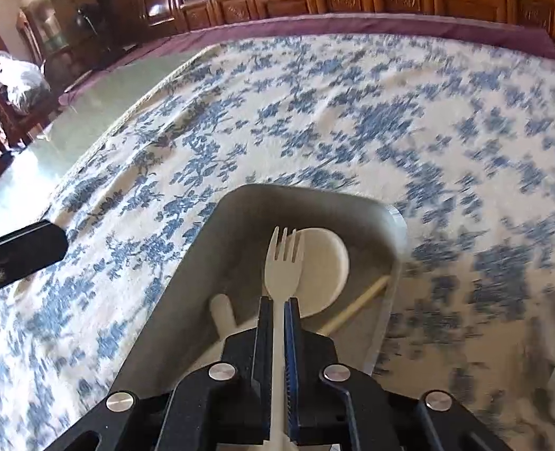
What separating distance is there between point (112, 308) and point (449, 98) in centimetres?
42.3

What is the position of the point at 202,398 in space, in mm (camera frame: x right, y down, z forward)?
(-18, 41, 69)

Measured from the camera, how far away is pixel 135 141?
1.402ft

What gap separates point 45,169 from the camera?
0.487 metres

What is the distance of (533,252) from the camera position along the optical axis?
0.189 metres

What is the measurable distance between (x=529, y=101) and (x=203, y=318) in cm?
44.1

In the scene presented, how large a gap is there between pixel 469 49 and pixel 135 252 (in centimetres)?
56.5

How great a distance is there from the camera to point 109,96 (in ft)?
2.079

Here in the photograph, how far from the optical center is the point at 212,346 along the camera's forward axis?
206 millimetres

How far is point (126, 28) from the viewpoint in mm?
1502

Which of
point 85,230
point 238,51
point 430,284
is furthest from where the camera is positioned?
point 238,51

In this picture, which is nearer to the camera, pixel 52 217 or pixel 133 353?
pixel 133 353

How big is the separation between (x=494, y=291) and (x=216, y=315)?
0.190 m

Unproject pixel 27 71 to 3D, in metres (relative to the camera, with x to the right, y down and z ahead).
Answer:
(-1.390, -0.864, 1.261)

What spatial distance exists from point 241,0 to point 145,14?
0.637 metres

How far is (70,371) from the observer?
0.214 metres

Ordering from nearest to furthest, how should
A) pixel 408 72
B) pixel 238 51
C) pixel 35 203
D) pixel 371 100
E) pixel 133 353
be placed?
1. pixel 133 353
2. pixel 371 100
3. pixel 408 72
4. pixel 35 203
5. pixel 238 51

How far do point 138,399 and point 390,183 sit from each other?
0.820ft

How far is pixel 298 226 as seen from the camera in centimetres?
22.8

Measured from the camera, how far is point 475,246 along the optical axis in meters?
0.208

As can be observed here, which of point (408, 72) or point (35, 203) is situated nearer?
point (408, 72)

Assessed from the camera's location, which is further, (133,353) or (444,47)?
(444,47)

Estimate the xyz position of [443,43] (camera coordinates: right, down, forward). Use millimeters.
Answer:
(279, -308, 436)
